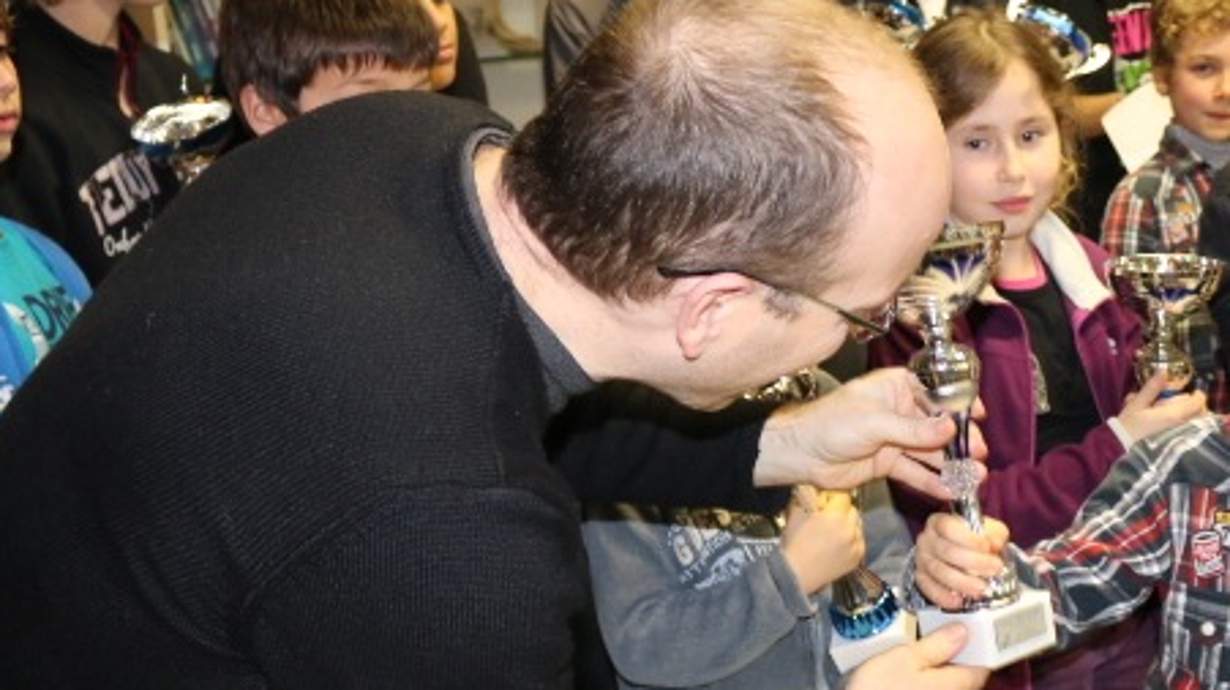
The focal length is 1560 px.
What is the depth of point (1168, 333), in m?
1.996
